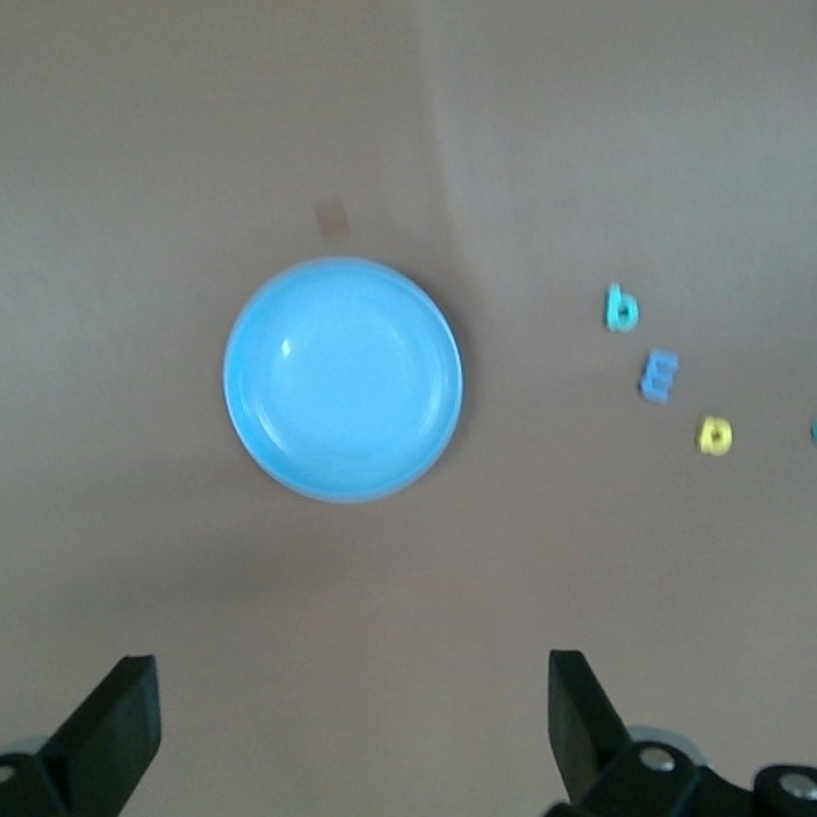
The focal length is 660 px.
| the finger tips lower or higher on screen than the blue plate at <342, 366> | lower |
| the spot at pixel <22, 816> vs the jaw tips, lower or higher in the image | lower |
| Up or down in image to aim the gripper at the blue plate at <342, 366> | up |
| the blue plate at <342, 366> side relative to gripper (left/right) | left |
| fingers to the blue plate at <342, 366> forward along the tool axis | 40.6 cm |
